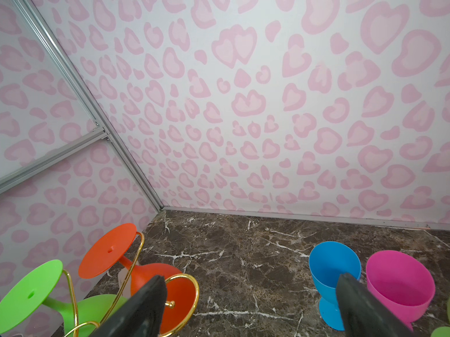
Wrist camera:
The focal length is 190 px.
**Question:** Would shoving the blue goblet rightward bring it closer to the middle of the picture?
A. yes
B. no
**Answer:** B

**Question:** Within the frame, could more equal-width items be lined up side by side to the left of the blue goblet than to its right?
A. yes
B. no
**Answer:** A

